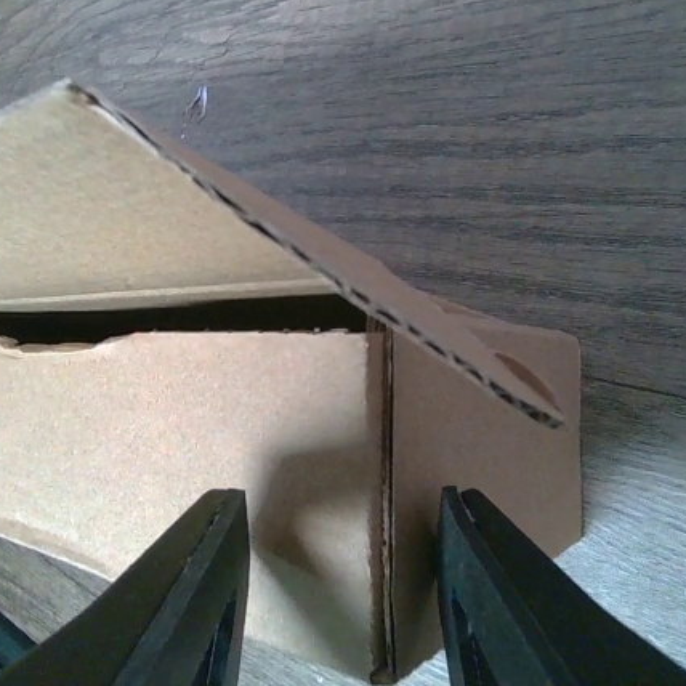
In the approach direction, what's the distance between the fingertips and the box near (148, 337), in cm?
around 2.9cm

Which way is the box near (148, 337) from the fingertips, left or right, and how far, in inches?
1.4in to the left

